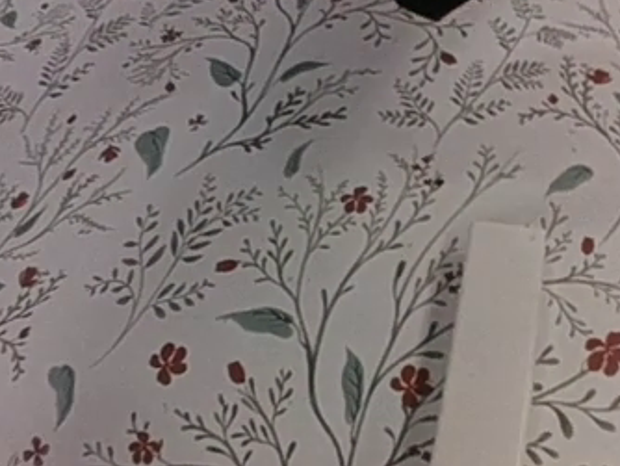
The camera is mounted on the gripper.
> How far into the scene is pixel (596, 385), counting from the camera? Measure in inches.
8.1 in
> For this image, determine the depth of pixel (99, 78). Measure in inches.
14.3 in
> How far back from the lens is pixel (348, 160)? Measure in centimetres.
28.8 cm
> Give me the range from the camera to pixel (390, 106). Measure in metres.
0.303 m
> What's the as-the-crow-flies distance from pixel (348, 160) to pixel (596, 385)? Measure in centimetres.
14.7 cm
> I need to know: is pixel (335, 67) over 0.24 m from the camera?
yes
